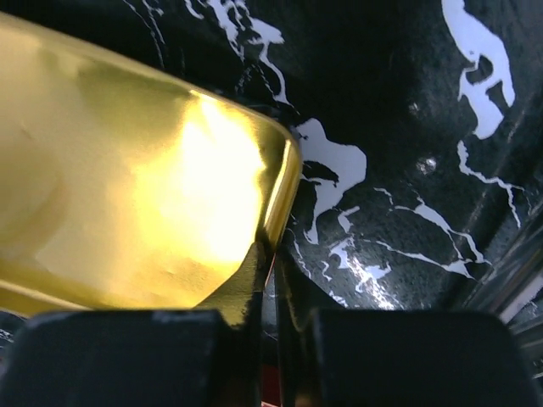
Question: camera to pixel (32,134) distance pls
Use metres.
Answer: 0.125 m

Question: I'd like the distance from the camera to the shiny gold rectangular lid at pixel (127,186). Use metres.
Answer: 0.134 m

Question: Camera distance of pixel (414,66), in metres?
Answer: 0.094 m

Question: What's the distance from my viewpoint to pixel (319,138), in metres?
Answer: 0.113 m

Question: Find the depth of pixel (272,297). Use metres.
Answer: 0.173 m

Question: Find out if pixel (170,34) is farther than 0.06 m from the camera
Answer: Yes

Question: Is pixel (287,103) further back in the scene than pixel (207,358)?
Answer: Yes

Question: Can you estimate how far pixel (170,34) is from the shiny gold rectangular lid at pixel (127,186), in metres?
Answer: 0.063 m

